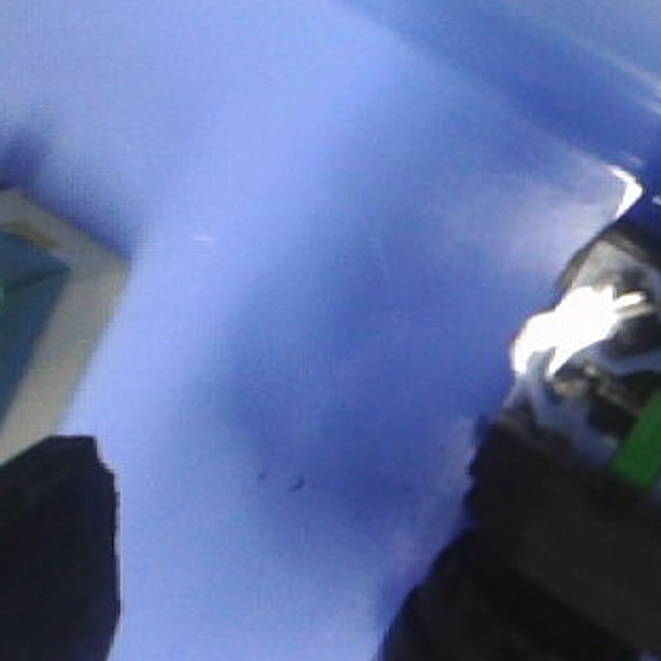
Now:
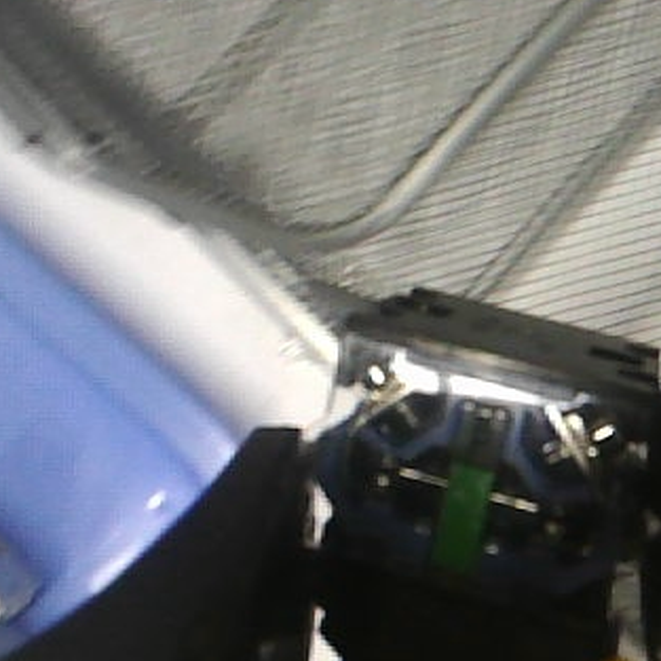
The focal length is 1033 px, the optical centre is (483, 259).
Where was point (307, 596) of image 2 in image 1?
on the gripper
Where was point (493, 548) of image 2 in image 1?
moved
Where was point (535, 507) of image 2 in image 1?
moved
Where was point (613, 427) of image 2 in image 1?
moved
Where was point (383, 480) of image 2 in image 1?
moved
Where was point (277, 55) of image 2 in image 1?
out of view
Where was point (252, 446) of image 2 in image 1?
on the gripper
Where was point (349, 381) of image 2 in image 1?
moved
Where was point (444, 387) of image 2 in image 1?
moved
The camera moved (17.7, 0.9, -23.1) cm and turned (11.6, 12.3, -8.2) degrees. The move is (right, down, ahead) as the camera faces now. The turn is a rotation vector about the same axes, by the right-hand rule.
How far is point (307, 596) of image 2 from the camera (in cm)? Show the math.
Same point in image 1: it moves with the camera, so can't triangulate
Depth by eye ≈ 10.9 cm
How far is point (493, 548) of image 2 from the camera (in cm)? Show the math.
Same point in image 1: it moved, so can't triangulate
Depth by eye ≈ 10.5 cm
